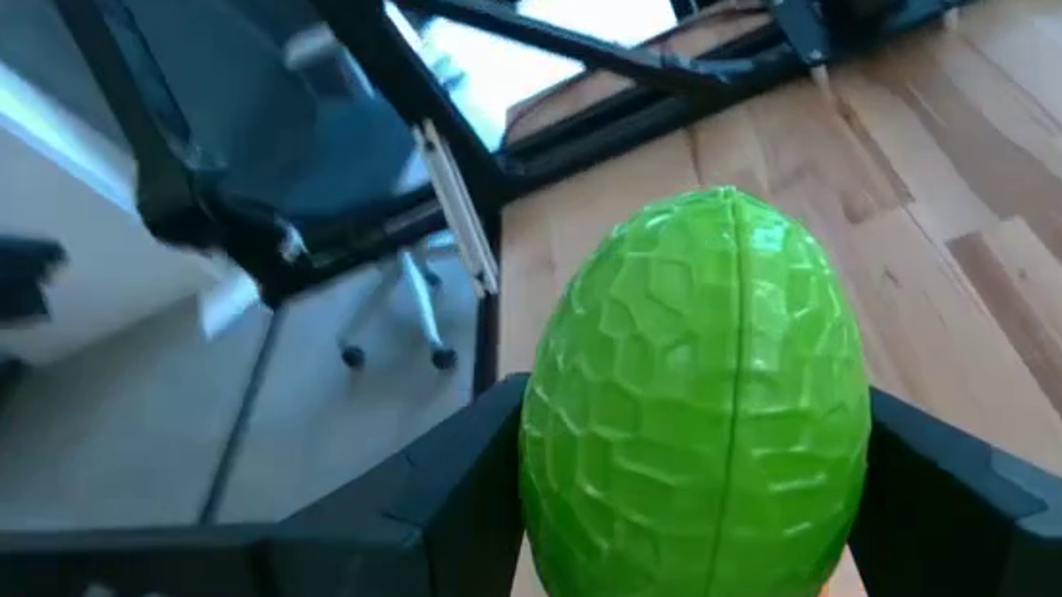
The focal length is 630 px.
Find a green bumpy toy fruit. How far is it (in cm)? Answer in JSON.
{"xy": [696, 434], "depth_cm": 7.1}
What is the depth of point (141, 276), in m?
3.072
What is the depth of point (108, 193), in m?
2.730
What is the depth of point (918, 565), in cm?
7.5
